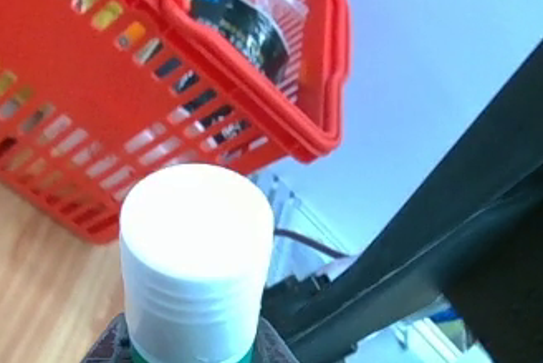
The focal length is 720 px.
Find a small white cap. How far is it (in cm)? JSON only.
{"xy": [197, 212], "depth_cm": 8.9}
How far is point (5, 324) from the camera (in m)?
0.53
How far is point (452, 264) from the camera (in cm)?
17.0
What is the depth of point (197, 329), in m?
0.09
